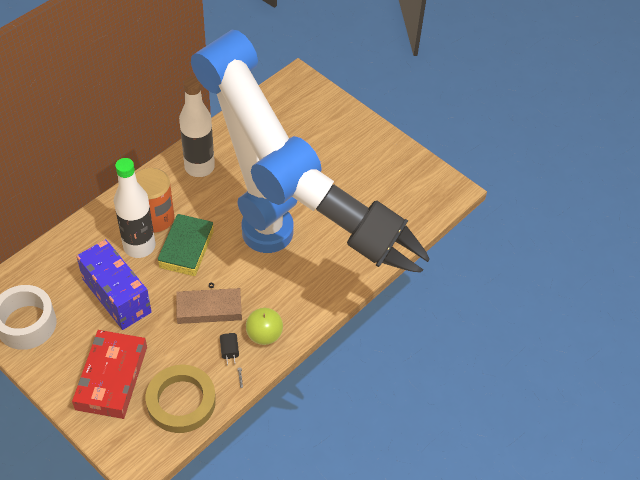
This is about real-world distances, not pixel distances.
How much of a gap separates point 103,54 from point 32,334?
0.76m

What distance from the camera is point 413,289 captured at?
2834 millimetres

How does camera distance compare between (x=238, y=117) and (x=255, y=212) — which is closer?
(x=238, y=117)

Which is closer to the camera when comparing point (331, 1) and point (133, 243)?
point (133, 243)

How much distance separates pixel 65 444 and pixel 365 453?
75.7 cm

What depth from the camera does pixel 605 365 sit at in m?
2.71

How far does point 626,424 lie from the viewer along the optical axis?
260.9 cm

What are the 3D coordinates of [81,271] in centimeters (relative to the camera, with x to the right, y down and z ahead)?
(-42.7, 5.6, 179.2)

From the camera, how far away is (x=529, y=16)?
3536mm

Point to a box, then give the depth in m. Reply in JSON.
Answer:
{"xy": [114, 284], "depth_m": 1.727}

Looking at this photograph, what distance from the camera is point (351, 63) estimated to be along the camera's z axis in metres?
3.36

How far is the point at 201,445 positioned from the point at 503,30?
7.506ft

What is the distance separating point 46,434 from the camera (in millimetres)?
2532

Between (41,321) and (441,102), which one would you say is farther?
(441,102)

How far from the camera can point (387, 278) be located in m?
1.85

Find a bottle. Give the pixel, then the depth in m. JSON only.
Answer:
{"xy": [196, 131], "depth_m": 1.867}

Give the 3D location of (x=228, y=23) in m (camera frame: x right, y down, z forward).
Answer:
(-0.316, -0.748, 3.456)

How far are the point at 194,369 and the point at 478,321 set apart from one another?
126.6 cm

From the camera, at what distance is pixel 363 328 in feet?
9.03
